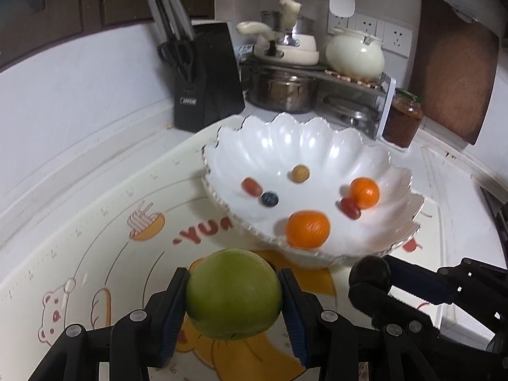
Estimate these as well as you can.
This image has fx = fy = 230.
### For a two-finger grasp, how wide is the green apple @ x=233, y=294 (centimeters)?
4.4 centimeters.

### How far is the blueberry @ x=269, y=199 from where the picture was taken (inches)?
11.0 inches.

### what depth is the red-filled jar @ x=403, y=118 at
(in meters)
0.403 meters.

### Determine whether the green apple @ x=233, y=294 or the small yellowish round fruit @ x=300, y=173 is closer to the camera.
The green apple.

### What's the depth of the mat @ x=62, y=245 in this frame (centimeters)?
24.8 centimeters.

